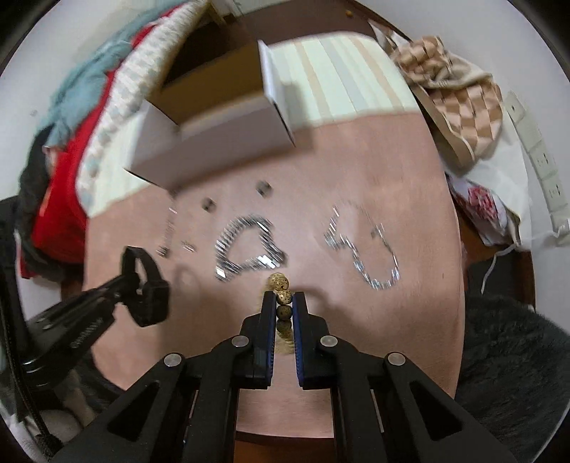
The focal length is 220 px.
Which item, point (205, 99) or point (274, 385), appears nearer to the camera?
point (274, 385)

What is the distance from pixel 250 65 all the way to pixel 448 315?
1.128 feet

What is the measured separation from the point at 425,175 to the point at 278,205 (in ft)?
0.49

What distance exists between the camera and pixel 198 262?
0.23 meters

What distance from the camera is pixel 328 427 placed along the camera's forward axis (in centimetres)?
15.3

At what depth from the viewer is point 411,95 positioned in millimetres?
188

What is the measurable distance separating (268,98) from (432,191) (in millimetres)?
169

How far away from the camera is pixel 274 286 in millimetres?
127

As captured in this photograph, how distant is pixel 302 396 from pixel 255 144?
25.2cm

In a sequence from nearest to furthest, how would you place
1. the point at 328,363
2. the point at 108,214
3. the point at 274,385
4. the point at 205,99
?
the point at 328,363 → the point at 274,385 → the point at 205,99 → the point at 108,214

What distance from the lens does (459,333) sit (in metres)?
0.14

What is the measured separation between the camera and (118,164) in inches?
12.88

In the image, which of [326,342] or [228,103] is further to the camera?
[228,103]

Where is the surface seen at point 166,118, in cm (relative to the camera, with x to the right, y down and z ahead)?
(-16.5, -17.4, 24.2)

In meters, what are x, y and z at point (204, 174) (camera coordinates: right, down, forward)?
(-0.095, -0.082, 0.246)

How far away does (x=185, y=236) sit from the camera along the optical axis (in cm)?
23.7

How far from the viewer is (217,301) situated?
211 mm

